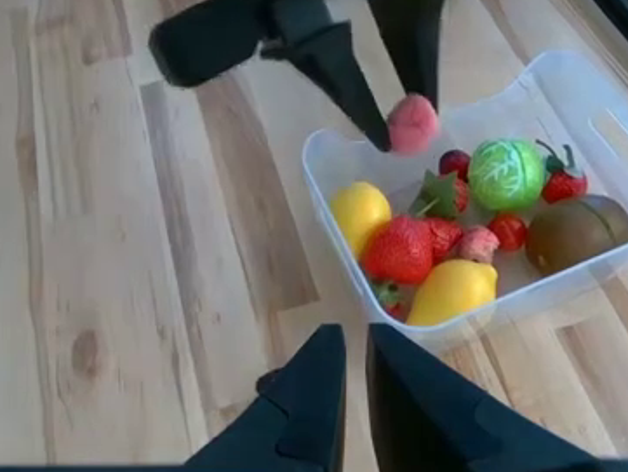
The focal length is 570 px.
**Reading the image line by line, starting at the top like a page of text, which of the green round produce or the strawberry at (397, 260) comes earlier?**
the green round produce

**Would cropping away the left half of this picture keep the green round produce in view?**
yes

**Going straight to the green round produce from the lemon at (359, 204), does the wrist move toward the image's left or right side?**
right

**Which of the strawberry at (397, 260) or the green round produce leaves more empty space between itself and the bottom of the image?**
the green round produce

